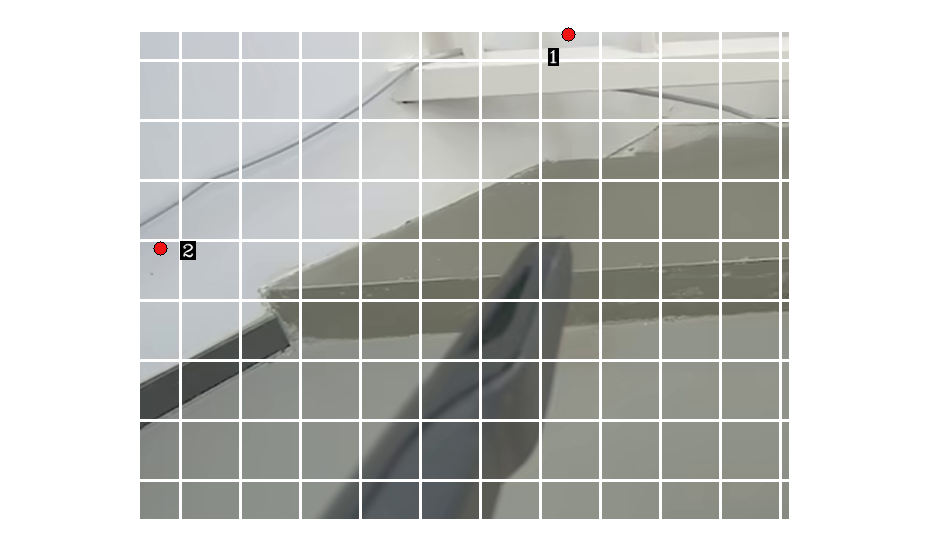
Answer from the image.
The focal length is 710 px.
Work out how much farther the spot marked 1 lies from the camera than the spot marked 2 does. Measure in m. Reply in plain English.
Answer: Around 0.122 m, I think.
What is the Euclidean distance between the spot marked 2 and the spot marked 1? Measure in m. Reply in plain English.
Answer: Roughly 0.502 m.
